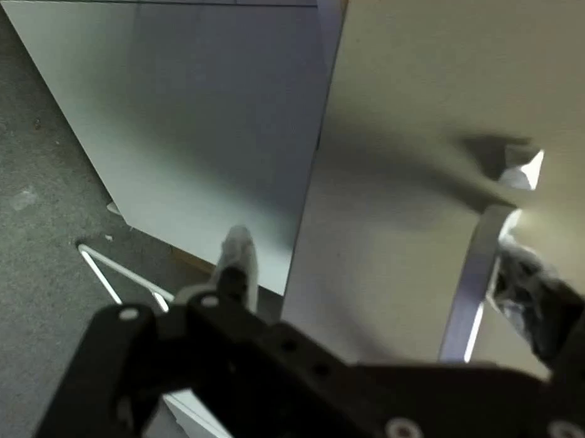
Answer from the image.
Quick one: depth of point x=338, y=379 (centimeters)?
about 8.2 centimetres
Camera distance of point x=187, y=33 (centimeters)?
about 61.4 centimetres
Say which is nearer to the lens: point x=559, y=423 or point x=147, y=36.
point x=559, y=423
Could you estimate how far point x=208, y=89 is from the camera (centimeters)?
about 65.7 centimetres
